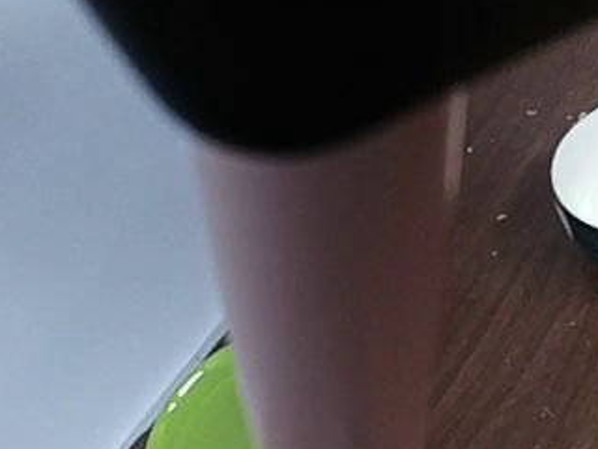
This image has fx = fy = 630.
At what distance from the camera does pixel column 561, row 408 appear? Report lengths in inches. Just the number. 11.6
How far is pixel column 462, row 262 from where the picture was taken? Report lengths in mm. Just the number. 404
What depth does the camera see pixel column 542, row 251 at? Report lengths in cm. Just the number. 37.2
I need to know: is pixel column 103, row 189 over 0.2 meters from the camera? Yes.
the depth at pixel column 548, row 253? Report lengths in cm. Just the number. 36.9
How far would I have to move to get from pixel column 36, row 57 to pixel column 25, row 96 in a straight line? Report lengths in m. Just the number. 0.028
